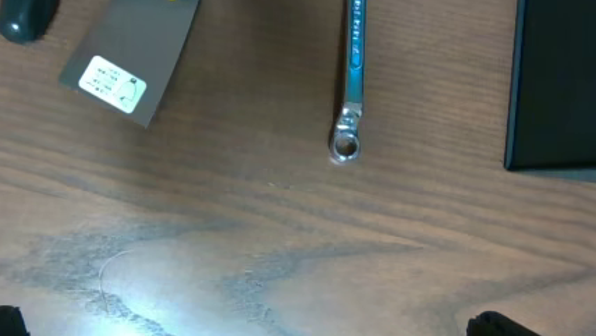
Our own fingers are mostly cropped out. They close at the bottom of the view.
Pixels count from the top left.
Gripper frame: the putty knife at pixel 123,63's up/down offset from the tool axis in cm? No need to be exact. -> up 2 centimeters
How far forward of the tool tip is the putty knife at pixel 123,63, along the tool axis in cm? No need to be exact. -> 16 centimeters
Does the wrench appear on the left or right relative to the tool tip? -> right
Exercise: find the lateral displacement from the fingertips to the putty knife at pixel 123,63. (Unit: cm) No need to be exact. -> left 6 centimeters
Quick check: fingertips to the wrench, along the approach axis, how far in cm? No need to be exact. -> 15 centimeters
